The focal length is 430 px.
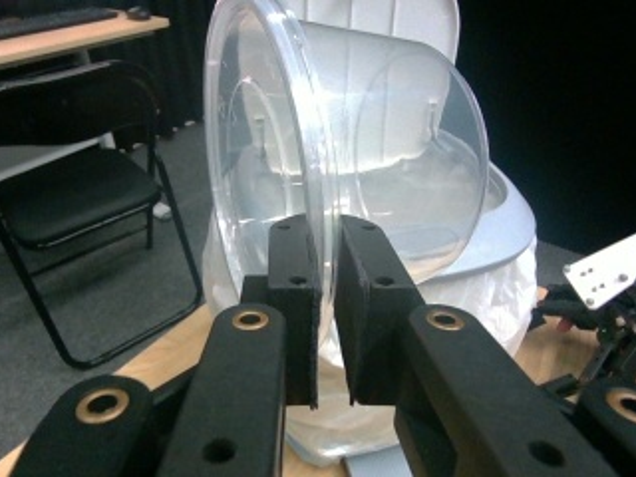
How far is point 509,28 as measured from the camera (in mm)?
1215

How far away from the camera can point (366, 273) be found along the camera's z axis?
83 millimetres

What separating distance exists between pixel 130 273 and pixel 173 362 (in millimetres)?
1121

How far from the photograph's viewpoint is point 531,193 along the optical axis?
4.602ft

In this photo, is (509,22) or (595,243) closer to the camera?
(509,22)

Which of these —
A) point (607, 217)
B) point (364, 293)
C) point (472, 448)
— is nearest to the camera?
point (472, 448)

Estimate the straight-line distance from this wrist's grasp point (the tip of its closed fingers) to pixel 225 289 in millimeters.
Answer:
189

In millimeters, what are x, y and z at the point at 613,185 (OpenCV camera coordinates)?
(810, -146, 1255)

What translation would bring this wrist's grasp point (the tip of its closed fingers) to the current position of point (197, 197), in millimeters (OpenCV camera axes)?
(-536, -189, 1765)

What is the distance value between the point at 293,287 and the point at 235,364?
0.072ft

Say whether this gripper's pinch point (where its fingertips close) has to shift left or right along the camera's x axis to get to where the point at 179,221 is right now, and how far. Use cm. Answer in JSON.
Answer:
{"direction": "left", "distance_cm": 40.1}

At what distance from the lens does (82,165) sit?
3.938 ft

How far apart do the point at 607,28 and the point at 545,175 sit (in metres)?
0.407

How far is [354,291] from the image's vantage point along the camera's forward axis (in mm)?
86

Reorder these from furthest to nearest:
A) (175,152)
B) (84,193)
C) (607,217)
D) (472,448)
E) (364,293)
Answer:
(175,152) > (607,217) > (84,193) > (364,293) > (472,448)

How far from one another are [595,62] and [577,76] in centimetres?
4.8

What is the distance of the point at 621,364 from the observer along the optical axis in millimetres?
413

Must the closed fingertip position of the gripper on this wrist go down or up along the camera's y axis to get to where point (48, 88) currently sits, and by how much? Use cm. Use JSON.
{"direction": "up", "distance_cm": 29.6}

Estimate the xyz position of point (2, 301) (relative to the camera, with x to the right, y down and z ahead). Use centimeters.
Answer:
(-106.1, 21.1, 136.0)

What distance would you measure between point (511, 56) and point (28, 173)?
1.405 metres

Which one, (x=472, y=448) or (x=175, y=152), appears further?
(x=175, y=152)

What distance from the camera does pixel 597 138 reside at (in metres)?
1.219

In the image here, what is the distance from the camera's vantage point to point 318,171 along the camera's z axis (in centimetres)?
9.8

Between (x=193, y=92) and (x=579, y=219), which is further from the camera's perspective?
(x=193, y=92)

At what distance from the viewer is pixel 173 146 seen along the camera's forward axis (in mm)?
2299

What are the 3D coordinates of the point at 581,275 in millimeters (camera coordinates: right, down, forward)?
(247, 35, 426)

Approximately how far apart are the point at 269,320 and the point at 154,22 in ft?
5.065
